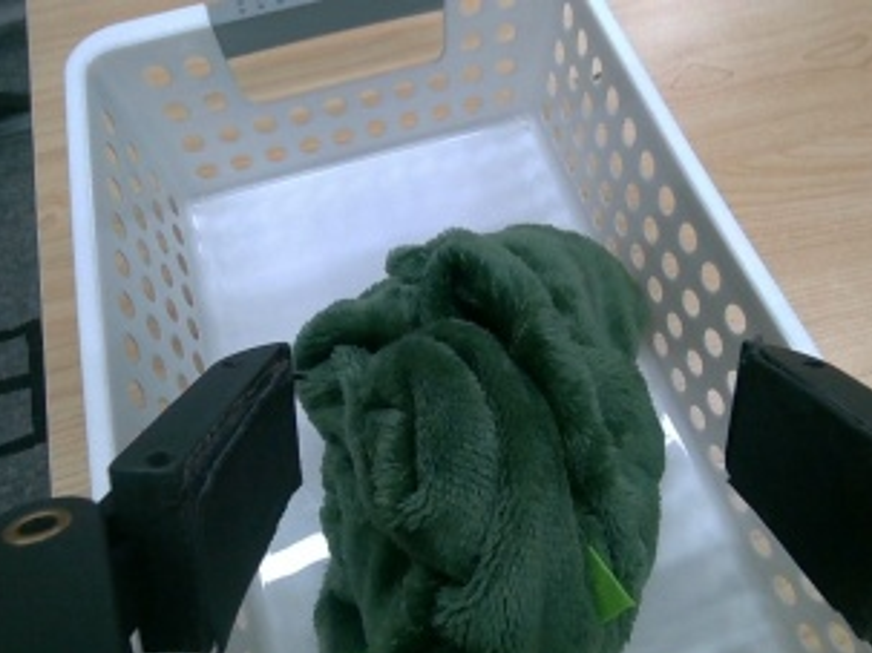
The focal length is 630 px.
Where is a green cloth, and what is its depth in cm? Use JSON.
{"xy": [473, 392], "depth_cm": 12.5}
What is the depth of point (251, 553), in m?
0.081
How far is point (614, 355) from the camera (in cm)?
18.6
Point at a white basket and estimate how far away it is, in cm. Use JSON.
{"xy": [248, 199], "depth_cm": 26.0}
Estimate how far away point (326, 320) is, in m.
0.164
